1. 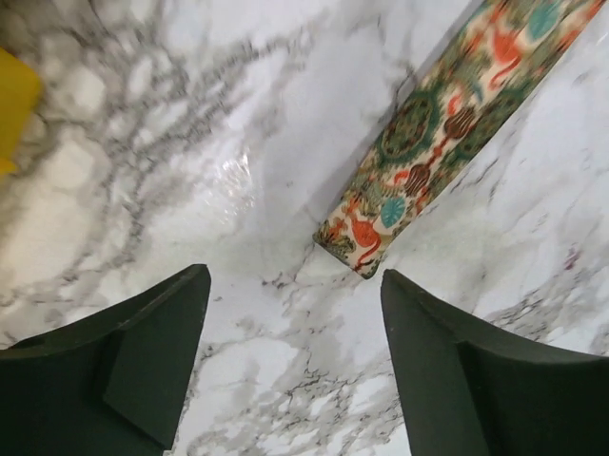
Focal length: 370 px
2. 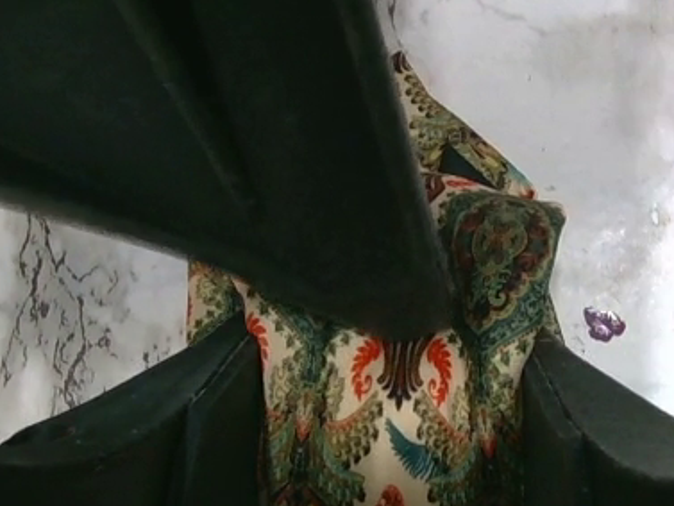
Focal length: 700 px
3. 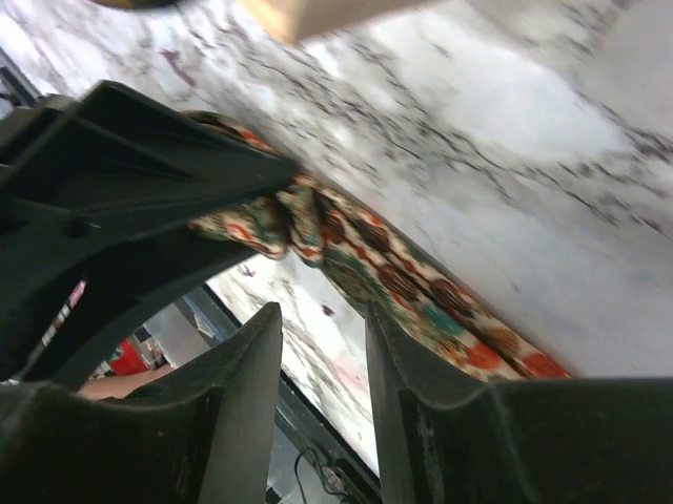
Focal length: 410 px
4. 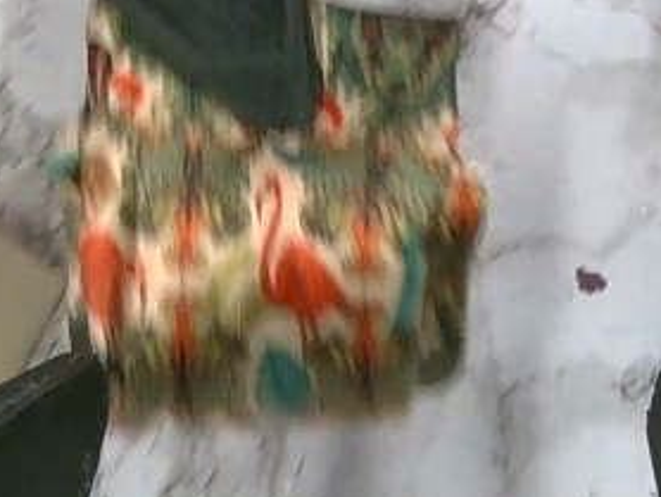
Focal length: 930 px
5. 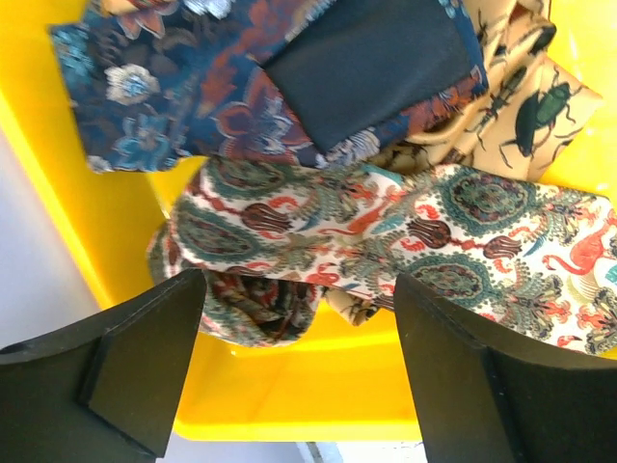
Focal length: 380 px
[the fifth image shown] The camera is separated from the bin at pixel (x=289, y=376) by 21.7 centimeters.
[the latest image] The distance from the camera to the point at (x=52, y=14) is 16.5 centimeters.
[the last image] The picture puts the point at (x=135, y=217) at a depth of 21.3 centimeters.
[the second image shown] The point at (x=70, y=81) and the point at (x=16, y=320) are 10.2 centimeters apart.
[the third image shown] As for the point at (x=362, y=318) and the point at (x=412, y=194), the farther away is the point at (x=362, y=318).
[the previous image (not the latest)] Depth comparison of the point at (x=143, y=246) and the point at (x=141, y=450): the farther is the point at (x=141, y=450).
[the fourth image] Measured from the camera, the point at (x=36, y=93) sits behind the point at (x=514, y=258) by 6.1 centimeters.
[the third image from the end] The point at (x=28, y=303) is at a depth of 14.6 centimeters.
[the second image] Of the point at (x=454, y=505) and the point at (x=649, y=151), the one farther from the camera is the point at (x=649, y=151).
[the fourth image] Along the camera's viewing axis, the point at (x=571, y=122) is 29.4 centimeters out.
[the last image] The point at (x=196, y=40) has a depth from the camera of 14.5 centimeters.
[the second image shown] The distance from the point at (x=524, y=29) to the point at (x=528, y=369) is 10.2 centimeters.
